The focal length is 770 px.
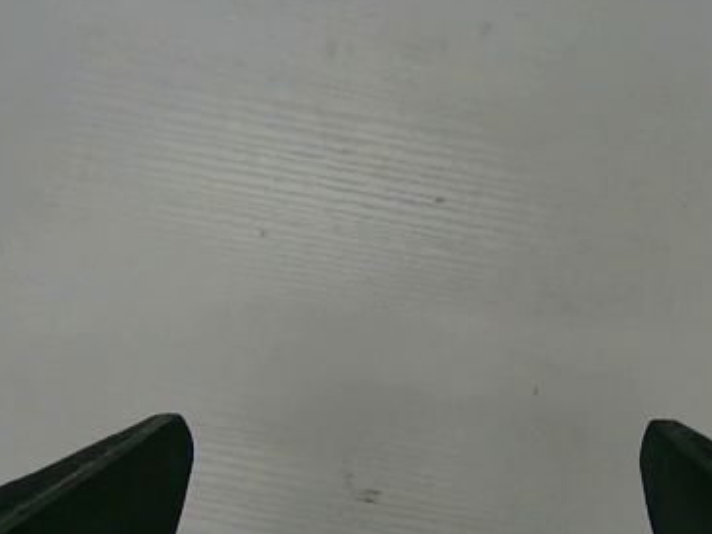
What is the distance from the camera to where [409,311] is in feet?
1.059

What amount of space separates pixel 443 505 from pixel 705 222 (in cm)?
16.9

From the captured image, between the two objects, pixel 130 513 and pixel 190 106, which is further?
pixel 190 106

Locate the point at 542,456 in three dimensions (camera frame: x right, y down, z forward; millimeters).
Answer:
(81, 83, 322)

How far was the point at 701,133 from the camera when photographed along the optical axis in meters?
0.323

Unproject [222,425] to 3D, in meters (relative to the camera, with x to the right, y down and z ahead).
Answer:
(-0.055, 0.066, 0.322)

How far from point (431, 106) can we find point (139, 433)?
224 mm

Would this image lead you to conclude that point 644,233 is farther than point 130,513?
Yes

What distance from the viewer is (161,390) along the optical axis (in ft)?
1.058

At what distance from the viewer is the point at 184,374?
32.3 centimetres

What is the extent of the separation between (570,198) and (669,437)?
0.696 feet

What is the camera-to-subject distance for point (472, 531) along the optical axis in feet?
1.055

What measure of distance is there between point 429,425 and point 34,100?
8.11 inches

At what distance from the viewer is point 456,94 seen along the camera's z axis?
0.324 meters

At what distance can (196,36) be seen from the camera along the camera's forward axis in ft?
1.066

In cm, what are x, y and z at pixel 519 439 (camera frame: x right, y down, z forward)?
(7.1, 7.5, 32.2)

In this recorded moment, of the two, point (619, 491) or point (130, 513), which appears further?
point (619, 491)

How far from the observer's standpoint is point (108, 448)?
0.123 metres

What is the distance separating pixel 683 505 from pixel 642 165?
0.236 m

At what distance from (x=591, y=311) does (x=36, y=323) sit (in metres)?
0.231

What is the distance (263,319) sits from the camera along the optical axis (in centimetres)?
32.3
